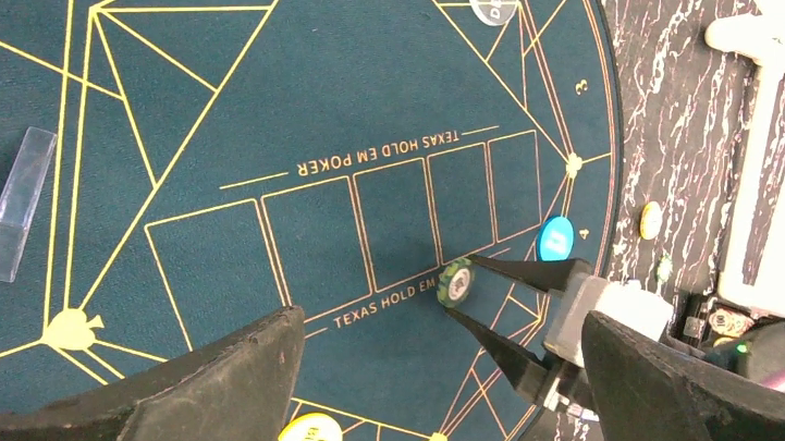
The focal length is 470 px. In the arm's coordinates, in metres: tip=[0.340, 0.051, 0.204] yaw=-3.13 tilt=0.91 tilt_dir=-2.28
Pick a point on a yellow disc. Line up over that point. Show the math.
Yellow disc: at (310, 437)
Where the gripper would land: (251, 236)
Error right in the image ~ 0.025 m
Error up in the image ~ -0.147 m
Image right, in the arm's axes = (cos(yaw), sin(yaw)) = (cos(-3.13), sin(-3.13)) = (-1.000, -0.012)
Image up, in the arm's axes = (-sin(yaw), cos(yaw)) = (0.012, -1.000)
Move = error right * image right + error up * image up = 0.025 * (-1.000, -0.012) + (-0.147) * (0.012, -1.000) = (-0.027, 0.147) m
New position = tip + move = (0.340, 0.051) + (-0.027, 0.147) = (0.313, 0.198) m
Distance to move = sqrt((-0.027)**2 + 0.147**2) = 0.149 m
Lined up before moving (within 0.02 m)? 0.149 >= 0.02, so no
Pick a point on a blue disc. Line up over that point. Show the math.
Blue disc: at (556, 232)
Where the gripper would land: (251, 236)
Error right in the image ~ 0.286 m
Error up in the image ~ -0.029 m
Image right, in the arm's axes = (cos(yaw), sin(yaw)) = (cos(-3.13), sin(-3.13)) = (-1.000, -0.012)
Image up, in the arm's axes = (-sin(yaw), cos(yaw)) = (0.012, -1.000)
Move = error right * image right + error up * image up = 0.286 * (-1.000, -0.012) + (-0.029) * (0.012, -1.000) = (-0.286, 0.026) m
New position = tip + move = (0.340, 0.051) + (-0.286, 0.026) = (0.054, 0.077) m
Distance to move = sqrt((-0.286)**2 + 0.026**2) = 0.287 m
Lined up before moving (within 0.02 m)? 0.287 >= 0.02, so no
